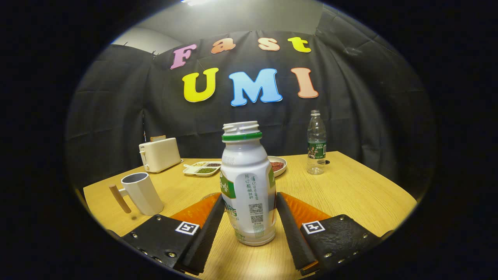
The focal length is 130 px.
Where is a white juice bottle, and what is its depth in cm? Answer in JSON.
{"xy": [249, 186], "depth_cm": 10.6}
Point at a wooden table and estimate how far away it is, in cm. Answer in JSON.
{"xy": [350, 195], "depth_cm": 20.1}
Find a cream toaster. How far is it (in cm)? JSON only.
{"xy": [160, 154], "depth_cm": 55.7}
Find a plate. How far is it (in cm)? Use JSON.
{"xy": [279, 165], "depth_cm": 45.5}
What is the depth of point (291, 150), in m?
0.851
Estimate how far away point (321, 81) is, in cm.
73.7
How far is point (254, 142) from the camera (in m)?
0.112
